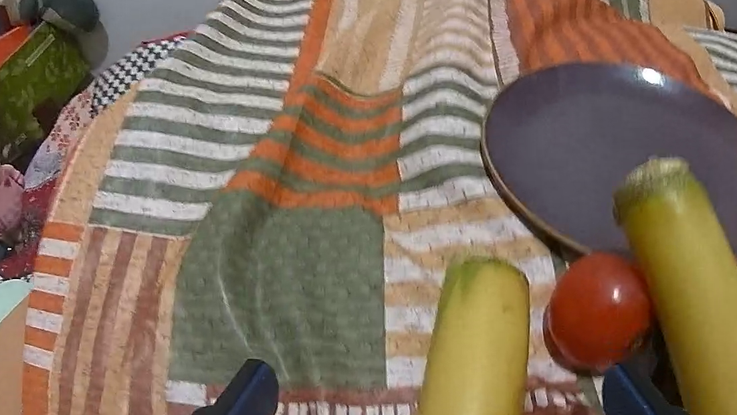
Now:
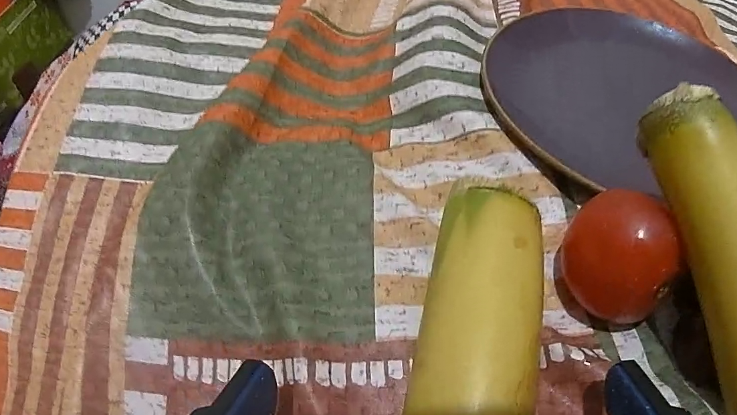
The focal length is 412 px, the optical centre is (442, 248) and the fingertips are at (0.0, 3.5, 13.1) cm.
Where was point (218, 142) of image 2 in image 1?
[244, 210]
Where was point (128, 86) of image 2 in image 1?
[155, 145]
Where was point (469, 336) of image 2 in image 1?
[461, 387]
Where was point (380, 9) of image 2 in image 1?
[387, 67]
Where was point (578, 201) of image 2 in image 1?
[567, 259]
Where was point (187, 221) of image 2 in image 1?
[220, 283]
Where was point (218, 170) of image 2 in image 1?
[246, 236]
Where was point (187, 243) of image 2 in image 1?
[221, 302]
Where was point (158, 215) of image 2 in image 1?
[194, 277]
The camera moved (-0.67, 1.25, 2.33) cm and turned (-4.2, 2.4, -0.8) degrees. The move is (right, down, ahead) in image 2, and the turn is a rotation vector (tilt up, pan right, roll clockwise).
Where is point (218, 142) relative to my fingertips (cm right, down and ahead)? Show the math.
In image 1: (244, 210)
Lens distortion: too large to triangulate
Depth ≈ 16.2 cm
Right of the camera ≈ -10.1 cm
Down from the camera ≈ -4.7 cm
From the fingertips = (right, down, depth) - fingertips = (-10.1, -4.7, 16.2) - (0.0, 3.5, 13.1) = (-10.1, -8.2, 3.1) cm
If I closed now, would that point be between the fingertips? no
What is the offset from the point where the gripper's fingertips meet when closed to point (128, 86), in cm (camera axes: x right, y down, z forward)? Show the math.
In image 1: (155, 145)
Lens distortion: too large to triangulate
Depth ≈ 18.9 cm
Right of the camera ≈ -19.9 cm
Down from the camera ≈ -10.2 cm
From the fingertips = (right, down, depth) - fingertips = (-19.9, -10.2, 18.9) - (0.0, 3.5, 13.1) = (-19.9, -13.7, 5.8) cm
If I closed now, would that point be between the fingertips? no
